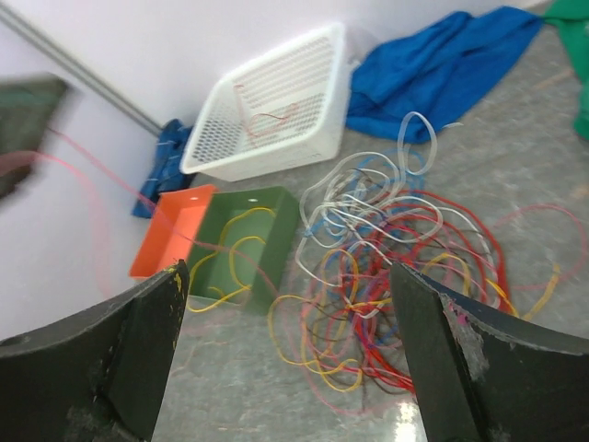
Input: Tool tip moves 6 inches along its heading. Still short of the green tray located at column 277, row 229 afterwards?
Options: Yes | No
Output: Yes
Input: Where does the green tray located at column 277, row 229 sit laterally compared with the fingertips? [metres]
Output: Left by 0.020 metres
